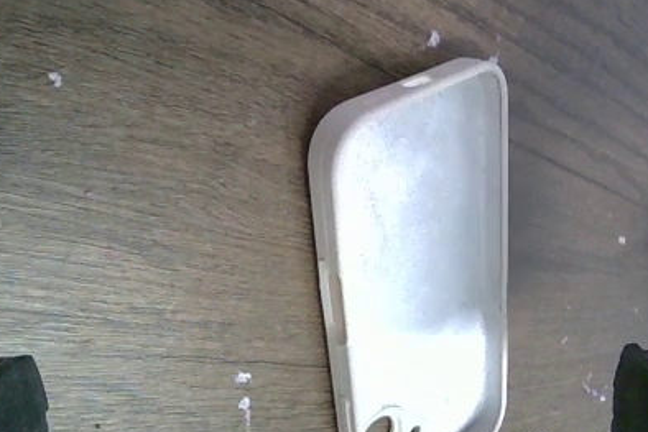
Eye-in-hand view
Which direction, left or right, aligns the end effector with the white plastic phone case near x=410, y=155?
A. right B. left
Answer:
A
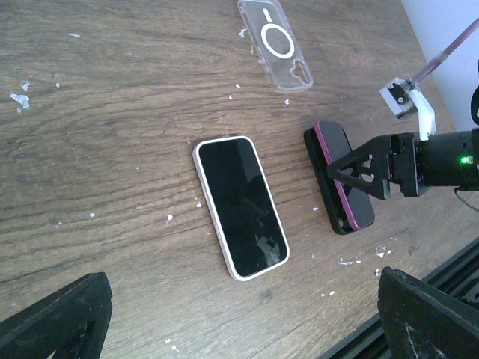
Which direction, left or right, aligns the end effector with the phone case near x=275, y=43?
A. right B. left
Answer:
A
